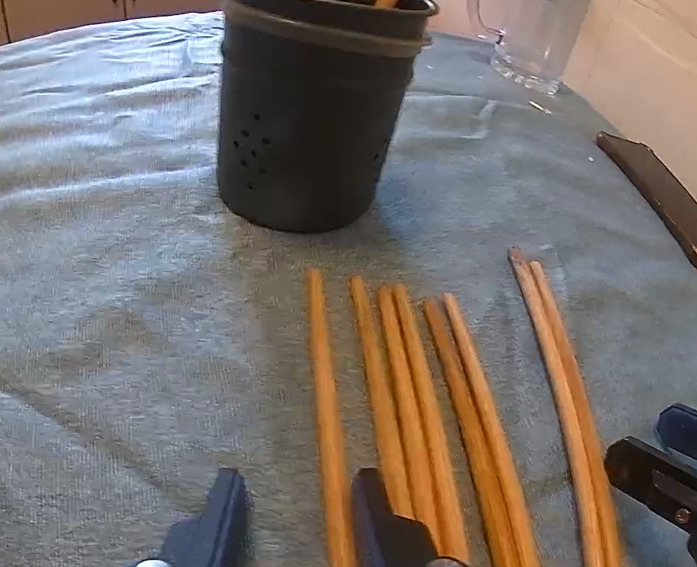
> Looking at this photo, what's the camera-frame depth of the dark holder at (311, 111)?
6.1 inches.
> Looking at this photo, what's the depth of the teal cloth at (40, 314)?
5.6 inches.
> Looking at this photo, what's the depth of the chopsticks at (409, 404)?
5.6 inches.
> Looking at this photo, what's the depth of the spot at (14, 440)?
4.3 inches.
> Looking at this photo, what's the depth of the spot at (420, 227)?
8.5 inches.
